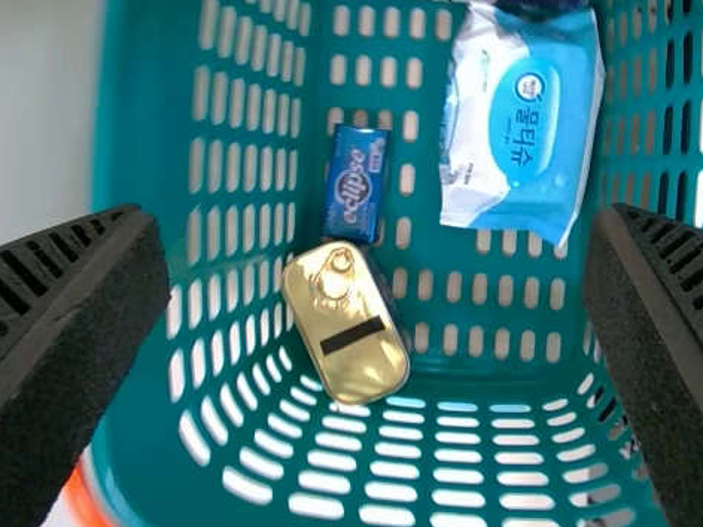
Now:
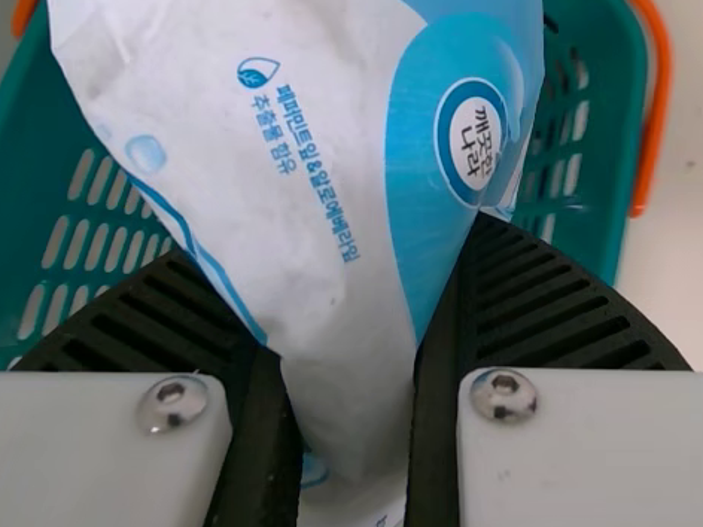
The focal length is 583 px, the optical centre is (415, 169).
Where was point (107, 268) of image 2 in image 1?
[248, 187]
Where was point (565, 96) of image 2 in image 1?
out of view
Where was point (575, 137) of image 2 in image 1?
out of view
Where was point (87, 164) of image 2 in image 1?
[202, 83]
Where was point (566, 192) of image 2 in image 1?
out of view
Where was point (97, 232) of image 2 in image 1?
[230, 153]
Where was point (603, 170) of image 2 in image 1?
out of view
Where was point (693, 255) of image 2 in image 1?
out of view
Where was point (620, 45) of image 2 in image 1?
out of view
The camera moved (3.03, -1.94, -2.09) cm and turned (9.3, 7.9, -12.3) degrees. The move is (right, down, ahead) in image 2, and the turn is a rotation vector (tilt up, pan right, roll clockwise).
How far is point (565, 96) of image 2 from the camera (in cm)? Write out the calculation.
Same point in image 1: out of view, so can't triangulate
Depth by eye ≈ 31.9 cm
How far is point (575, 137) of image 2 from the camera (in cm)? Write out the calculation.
Same point in image 1: out of view, so can't triangulate
Depth by eye ≈ 29.9 cm
